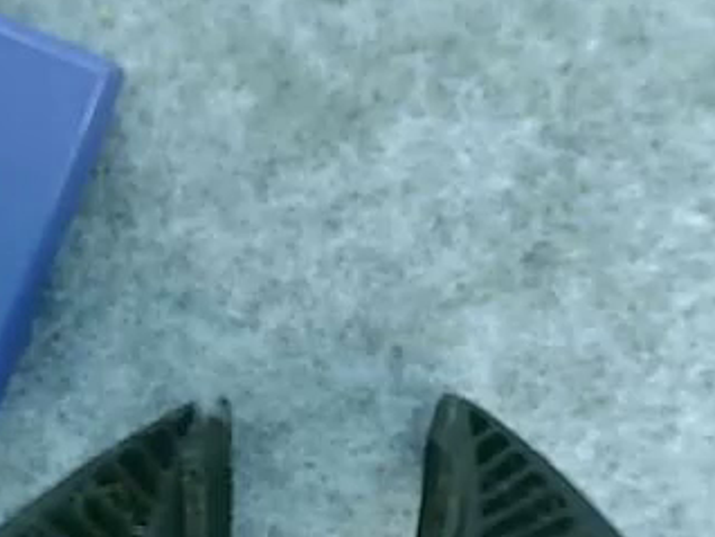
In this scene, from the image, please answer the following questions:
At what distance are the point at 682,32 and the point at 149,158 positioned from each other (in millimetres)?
62

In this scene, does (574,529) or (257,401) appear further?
(257,401)

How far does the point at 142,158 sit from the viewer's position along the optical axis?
11.5cm

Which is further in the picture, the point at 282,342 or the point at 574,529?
the point at 282,342

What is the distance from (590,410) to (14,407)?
2.66 inches

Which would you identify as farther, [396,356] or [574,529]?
[396,356]

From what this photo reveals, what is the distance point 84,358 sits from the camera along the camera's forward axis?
0.117 m

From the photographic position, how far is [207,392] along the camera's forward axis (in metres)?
0.119

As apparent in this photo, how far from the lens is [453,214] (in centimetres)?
11.8

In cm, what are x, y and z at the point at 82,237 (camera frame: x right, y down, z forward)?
(-3.2, -0.4, 11.5)

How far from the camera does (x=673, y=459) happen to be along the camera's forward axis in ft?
0.404

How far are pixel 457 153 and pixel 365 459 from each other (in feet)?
0.124

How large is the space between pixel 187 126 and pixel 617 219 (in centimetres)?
5.1

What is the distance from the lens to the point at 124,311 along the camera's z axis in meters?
0.117

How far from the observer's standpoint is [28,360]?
0.117 meters

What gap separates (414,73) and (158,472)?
5.2cm

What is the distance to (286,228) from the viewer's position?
0.384ft

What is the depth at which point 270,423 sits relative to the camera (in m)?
0.120

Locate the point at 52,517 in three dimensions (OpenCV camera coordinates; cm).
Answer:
(-2.9, 2.4, 9.5)

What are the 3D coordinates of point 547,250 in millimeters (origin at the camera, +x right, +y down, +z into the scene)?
(22, -2, 119)
